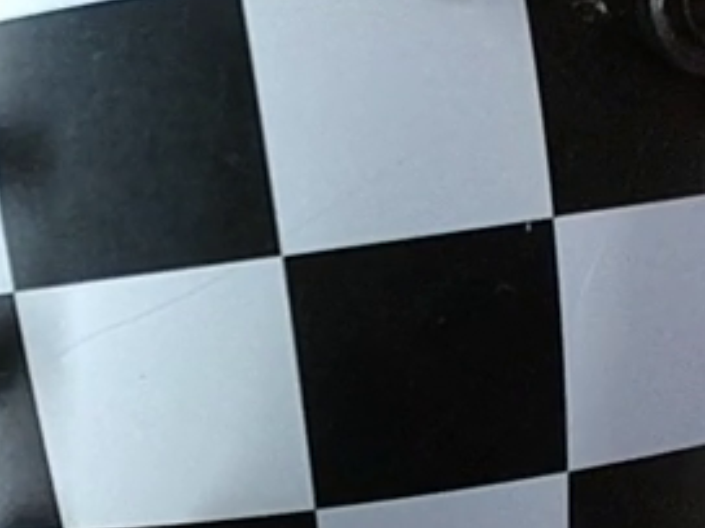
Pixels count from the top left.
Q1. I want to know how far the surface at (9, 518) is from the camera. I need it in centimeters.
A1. 10.3

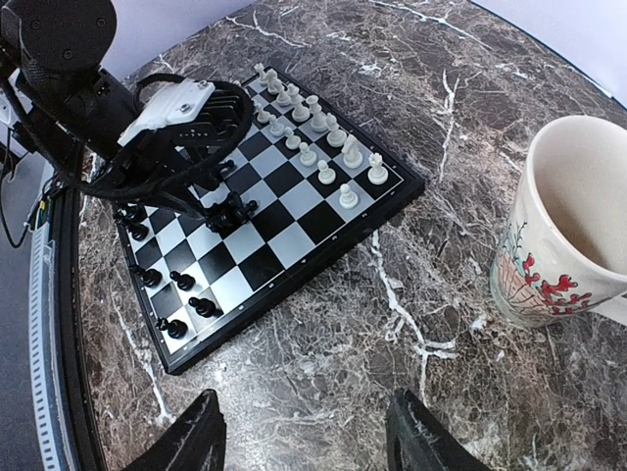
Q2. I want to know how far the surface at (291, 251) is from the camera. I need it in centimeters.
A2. 28.2

